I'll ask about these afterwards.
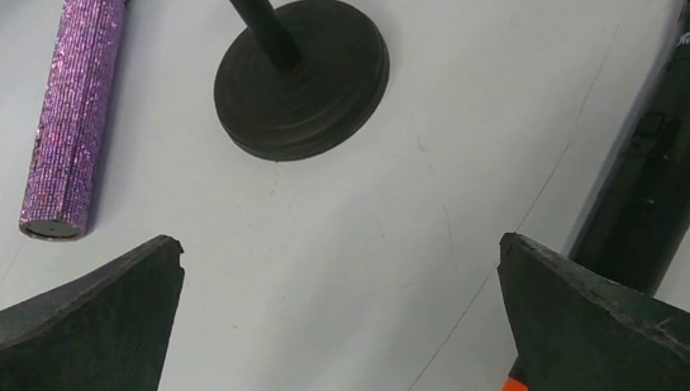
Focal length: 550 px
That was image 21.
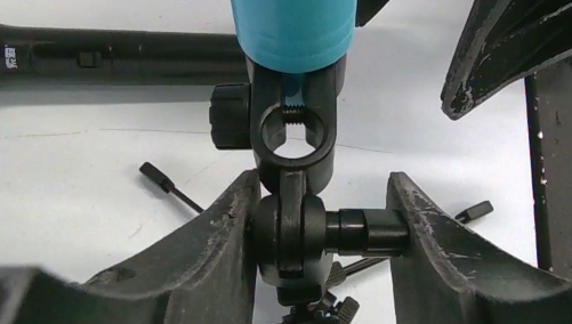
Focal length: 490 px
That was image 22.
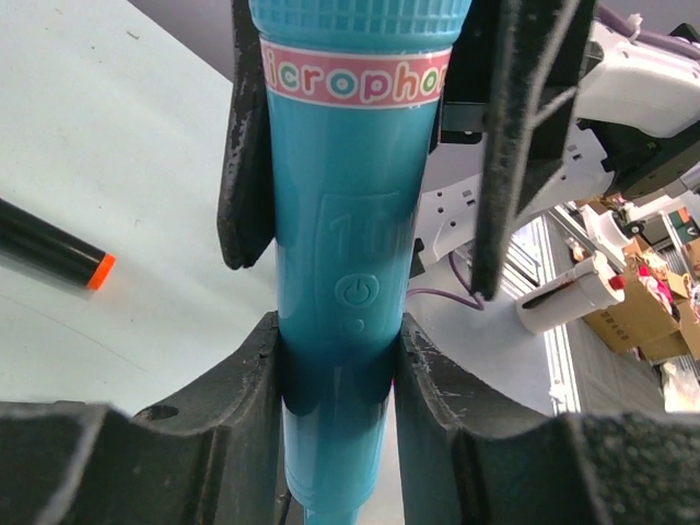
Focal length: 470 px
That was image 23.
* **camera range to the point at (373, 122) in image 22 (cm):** 32.6
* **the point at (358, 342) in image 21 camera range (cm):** 25.8
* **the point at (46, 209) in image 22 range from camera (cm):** 31.6
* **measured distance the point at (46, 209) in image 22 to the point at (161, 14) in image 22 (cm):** 15.3
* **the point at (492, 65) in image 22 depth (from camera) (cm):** 18.5
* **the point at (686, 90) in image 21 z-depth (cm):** 21.9
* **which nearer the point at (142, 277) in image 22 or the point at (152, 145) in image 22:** point at (142, 277) in image 22
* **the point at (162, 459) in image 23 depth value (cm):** 4.7
